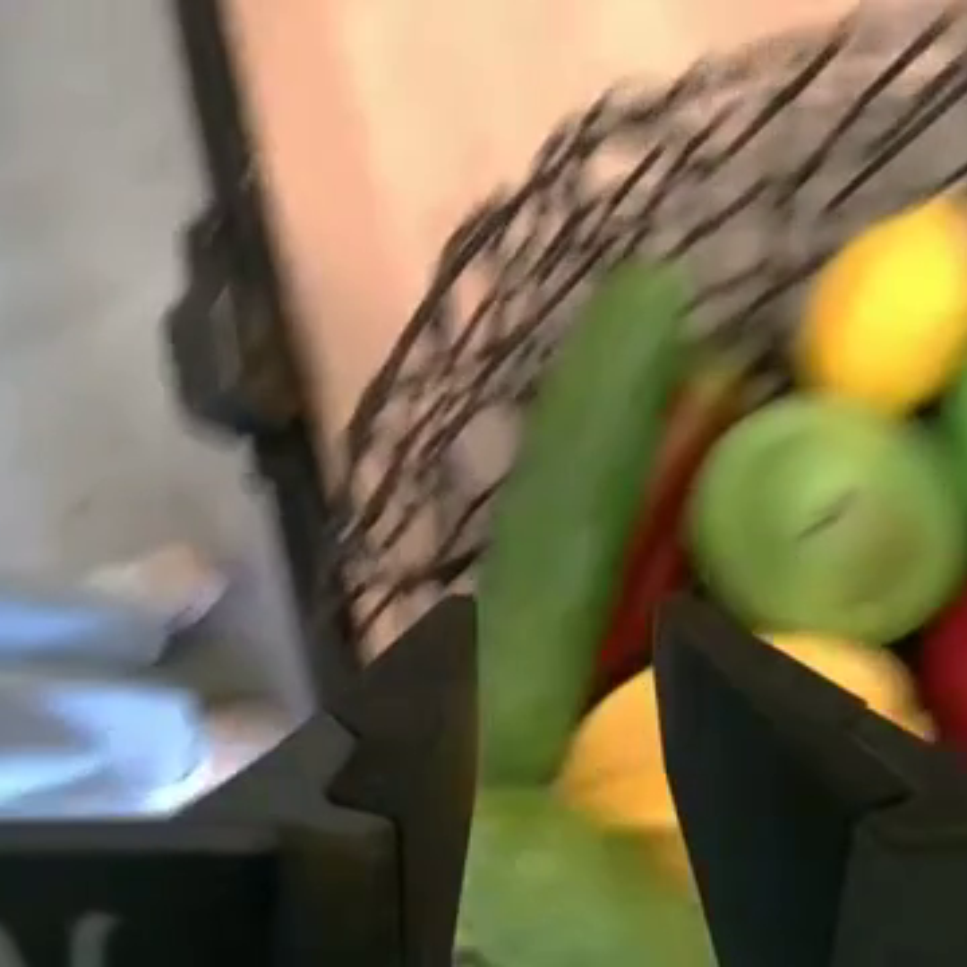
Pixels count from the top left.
Query: If the long green cucumber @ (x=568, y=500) and the yellow lemon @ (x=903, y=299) traded places, would the yellow lemon end up to the right or left of the long green cucumber?
Result: left
Query: In standard pixel coordinates, does the yellow lemon have a larger x-coordinate than the long green cucumber?
Result: yes
Query: If you spun the picture half a turn, which of the long green cucumber or the yellow lemon would sit lower in the frame?
Result: the yellow lemon
Query: Which is nearer to bumping into the top border of the picture: the long green cucumber or the yellow lemon?
Result: the yellow lemon
